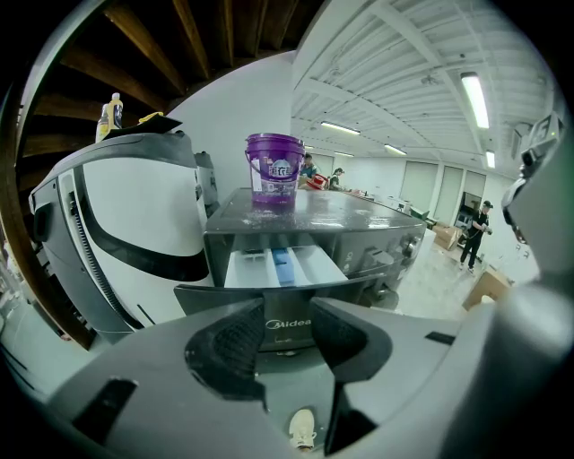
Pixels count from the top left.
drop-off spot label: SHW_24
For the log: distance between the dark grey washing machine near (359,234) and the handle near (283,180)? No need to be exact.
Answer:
Around 0.24 metres
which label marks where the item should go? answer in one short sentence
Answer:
it should go to SHW_24.
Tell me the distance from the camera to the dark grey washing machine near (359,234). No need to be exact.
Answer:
Around 0.24 metres
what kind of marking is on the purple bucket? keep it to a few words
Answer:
white printed lettering
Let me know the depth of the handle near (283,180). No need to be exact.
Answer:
Around 0.36 metres
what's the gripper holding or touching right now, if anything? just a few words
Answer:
it looks like the open drawer's front
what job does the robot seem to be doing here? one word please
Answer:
laundry
